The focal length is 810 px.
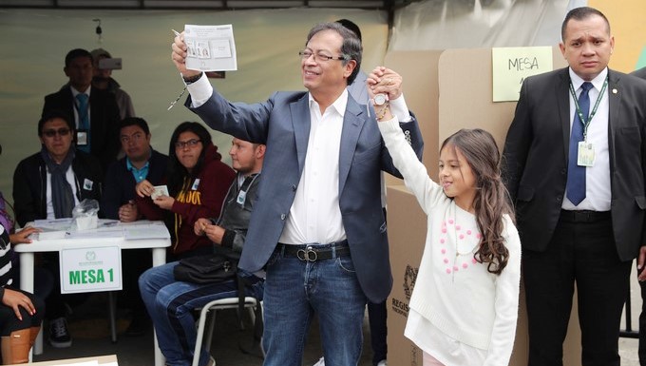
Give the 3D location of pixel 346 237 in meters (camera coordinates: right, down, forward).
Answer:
(0.08, 0.18, 2.78)

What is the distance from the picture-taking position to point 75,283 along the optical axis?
14.0ft

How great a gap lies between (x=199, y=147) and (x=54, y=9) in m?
2.33

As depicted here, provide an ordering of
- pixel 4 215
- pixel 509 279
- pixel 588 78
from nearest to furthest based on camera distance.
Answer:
pixel 509 279 → pixel 588 78 → pixel 4 215

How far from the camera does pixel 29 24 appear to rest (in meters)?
6.30

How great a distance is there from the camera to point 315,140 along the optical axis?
2785mm

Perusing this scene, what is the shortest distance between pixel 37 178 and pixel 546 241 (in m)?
3.34

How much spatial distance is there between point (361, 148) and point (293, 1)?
13.2 ft

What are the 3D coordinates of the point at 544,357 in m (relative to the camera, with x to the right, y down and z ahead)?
(0.93, 0.73, 3.43)

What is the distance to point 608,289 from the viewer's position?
330cm

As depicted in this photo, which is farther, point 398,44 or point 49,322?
point 398,44

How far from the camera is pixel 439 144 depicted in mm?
3613

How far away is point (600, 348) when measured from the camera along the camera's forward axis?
3.39 metres

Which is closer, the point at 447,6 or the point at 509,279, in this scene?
the point at 509,279

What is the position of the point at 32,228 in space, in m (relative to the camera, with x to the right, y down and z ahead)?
(-1.58, 0.25, 4.44)

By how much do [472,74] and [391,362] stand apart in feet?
4.88

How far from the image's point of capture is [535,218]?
10.9 feet

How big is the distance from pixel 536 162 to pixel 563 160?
0.40 feet

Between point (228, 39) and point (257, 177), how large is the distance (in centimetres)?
171

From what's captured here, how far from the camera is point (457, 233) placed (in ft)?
9.02

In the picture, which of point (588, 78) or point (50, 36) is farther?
point (50, 36)

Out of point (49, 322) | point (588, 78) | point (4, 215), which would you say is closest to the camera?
point (588, 78)

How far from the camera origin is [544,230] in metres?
3.30
